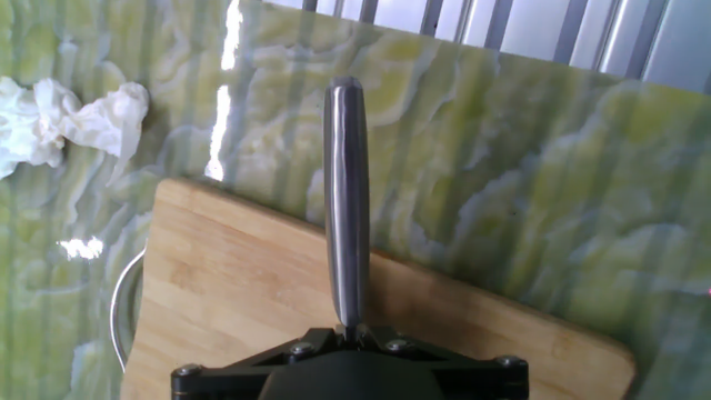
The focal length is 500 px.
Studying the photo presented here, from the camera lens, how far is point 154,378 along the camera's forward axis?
0.40 metres

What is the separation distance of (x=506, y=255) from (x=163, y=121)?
0.852 feet

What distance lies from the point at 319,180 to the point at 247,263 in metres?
0.08

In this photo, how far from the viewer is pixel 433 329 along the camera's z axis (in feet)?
1.06

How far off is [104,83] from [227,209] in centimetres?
14.0

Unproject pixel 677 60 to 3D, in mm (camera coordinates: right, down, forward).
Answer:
(171, -73, 271)

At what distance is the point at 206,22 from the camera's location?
1.139ft

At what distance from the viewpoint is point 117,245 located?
1.331ft

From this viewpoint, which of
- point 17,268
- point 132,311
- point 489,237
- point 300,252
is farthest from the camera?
point 17,268

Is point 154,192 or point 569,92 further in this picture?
point 154,192

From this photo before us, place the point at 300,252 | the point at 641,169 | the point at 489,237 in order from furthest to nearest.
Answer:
the point at 300,252 → the point at 489,237 → the point at 641,169

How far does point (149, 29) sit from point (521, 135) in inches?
10.52

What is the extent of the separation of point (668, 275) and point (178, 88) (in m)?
0.34

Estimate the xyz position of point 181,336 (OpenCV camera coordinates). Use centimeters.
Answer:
(-13.4, 10.6, 38.0)

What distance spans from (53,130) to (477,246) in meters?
0.33

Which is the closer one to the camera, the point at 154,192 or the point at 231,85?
the point at 231,85

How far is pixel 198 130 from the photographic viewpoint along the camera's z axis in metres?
0.36

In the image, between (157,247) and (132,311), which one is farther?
(132,311)

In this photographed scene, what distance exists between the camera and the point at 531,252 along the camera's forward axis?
12.32 inches

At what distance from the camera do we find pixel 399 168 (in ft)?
1.07

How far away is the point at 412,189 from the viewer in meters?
0.33

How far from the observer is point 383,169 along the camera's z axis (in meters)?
0.33

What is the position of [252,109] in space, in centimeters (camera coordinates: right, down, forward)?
(-7.4, -6.0, 34.9)
